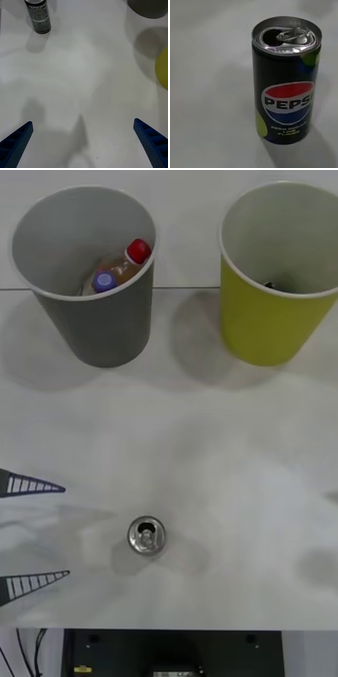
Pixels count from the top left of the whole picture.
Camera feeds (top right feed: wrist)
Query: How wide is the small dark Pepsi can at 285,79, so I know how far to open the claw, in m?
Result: 0.047 m
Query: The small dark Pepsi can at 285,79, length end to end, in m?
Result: 0.112 m
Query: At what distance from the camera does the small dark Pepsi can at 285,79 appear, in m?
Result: 0.204 m
